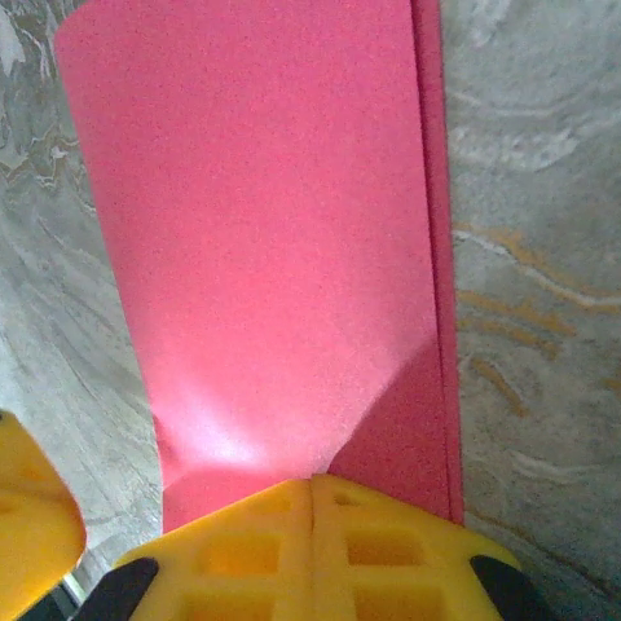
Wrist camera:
You're looking through the wrist camera. How would you move to aim straight at the pink sheet at x=260, y=164? I need it in cm. No need to be exact. Count left and up as positive.
Answer: [1, 6]
Approach-axis distance from fingertips to the pink sheet at x=260, y=164, please. I need it in cm. No need to be exact.
Answer: 1
